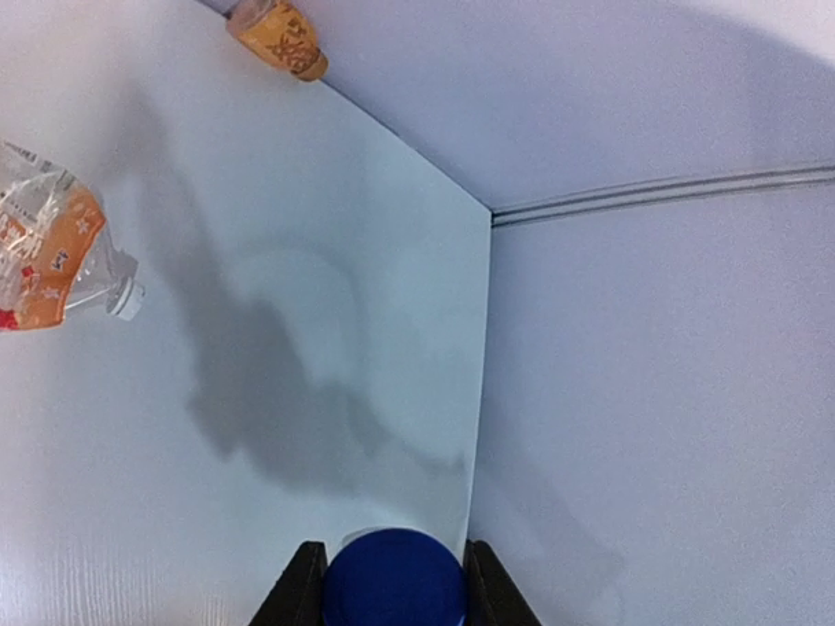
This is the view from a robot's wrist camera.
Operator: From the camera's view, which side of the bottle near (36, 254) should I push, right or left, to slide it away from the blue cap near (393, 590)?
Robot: Right
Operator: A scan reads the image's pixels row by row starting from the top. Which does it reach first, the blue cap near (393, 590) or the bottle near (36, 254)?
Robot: The bottle
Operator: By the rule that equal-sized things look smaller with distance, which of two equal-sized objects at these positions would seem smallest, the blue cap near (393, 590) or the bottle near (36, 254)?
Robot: The bottle
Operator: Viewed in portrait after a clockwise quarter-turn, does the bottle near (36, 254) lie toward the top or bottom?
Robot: Top
